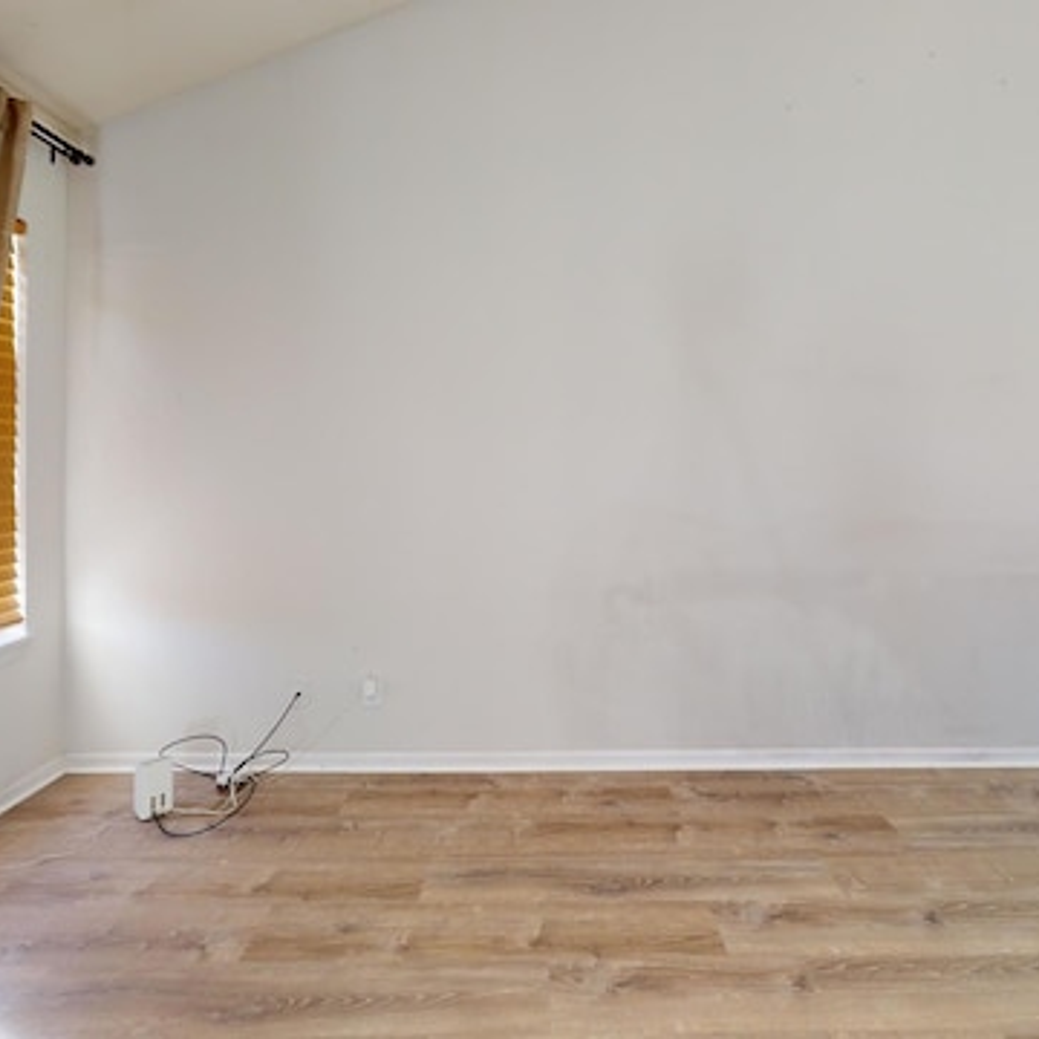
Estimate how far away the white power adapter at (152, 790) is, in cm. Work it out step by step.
Opposite edges: (150, 760), (150, 820)
True size ≈ 21.3 cm
Size in pixels = 820 - 760 = 60 px
Focal length ≈ 850 px
Depth = focal length × true size / size in pixels = 850 × 21.3 / 60 = 301.8 cm
